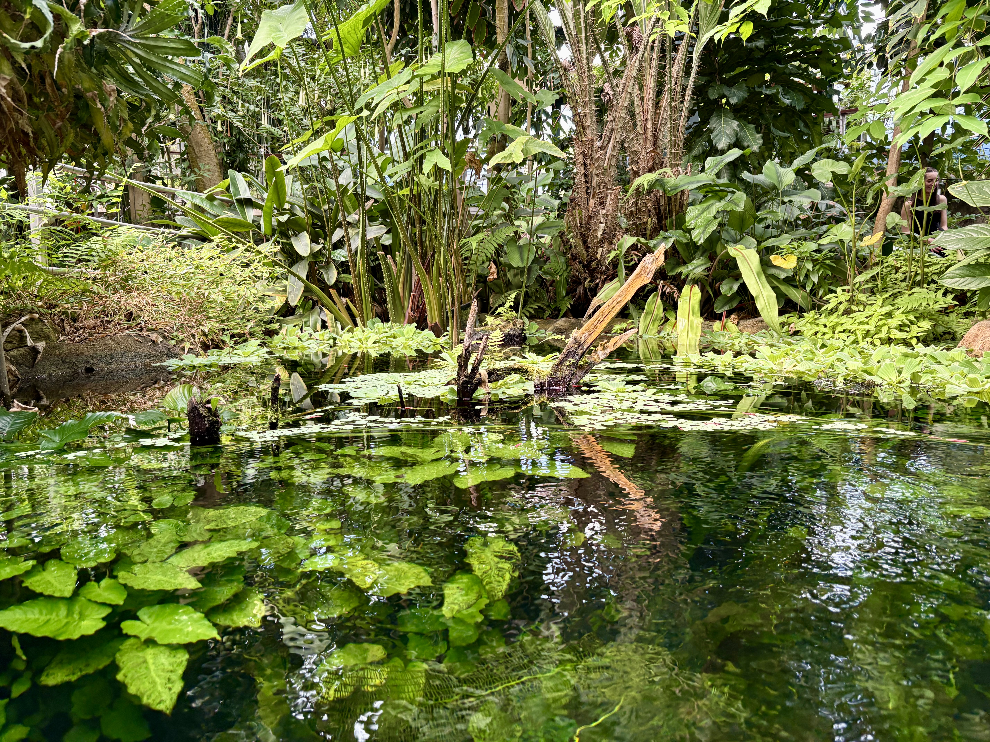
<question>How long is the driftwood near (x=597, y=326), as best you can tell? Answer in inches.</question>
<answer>Looks like 33.5 inches.</answer>
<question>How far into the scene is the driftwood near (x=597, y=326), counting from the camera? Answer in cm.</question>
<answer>The depth is 344.0 centimetres.</answer>
